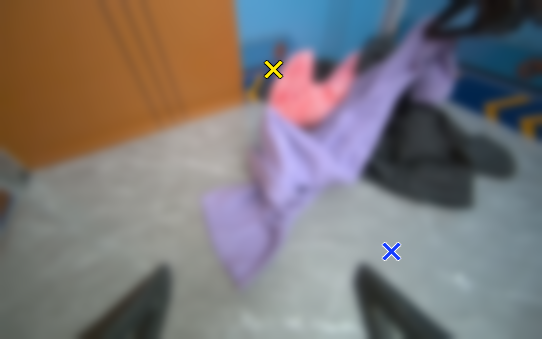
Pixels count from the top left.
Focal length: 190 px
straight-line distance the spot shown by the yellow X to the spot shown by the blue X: 57cm
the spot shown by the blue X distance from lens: 31cm
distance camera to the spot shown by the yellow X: 63cm
